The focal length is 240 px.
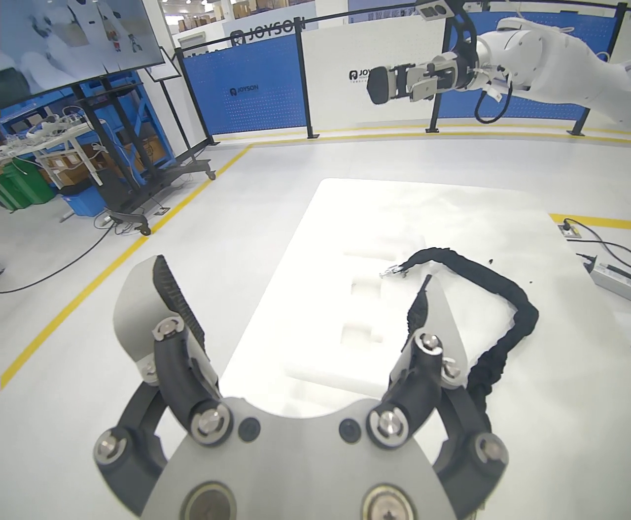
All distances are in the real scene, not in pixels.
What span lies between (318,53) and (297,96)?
1.605 feet

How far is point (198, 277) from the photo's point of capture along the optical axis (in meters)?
1.410

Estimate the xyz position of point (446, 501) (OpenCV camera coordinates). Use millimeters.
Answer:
(31, 50, 46)

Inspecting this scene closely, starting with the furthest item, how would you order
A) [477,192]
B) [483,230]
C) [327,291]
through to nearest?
1. [477,192]
2. [483,230]
3. [327,291]

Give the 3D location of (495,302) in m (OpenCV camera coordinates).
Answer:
(0.328, 0.063, 0.386)

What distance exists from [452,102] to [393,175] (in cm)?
134.7

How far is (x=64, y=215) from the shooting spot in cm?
244.4

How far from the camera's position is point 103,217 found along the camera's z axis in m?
2.252

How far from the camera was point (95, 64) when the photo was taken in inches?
54.63

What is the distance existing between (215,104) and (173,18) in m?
1.275

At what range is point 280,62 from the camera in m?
2.593

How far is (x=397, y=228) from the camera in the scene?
1.813 feet

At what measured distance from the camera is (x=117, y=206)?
1.922 m

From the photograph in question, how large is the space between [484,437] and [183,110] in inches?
159.91

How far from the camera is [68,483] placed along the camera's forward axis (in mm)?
713

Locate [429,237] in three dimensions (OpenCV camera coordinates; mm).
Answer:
(284, -62, 520)

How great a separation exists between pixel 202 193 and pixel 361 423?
2547mm

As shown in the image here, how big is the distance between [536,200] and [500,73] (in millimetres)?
409

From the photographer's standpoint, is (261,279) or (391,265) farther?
(261,279)

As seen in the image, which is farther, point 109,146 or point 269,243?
point 109,146

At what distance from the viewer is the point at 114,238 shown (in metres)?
1.914

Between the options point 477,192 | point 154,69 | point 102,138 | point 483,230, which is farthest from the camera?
point 154,69

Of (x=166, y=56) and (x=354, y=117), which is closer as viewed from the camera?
(x=166, y=56)
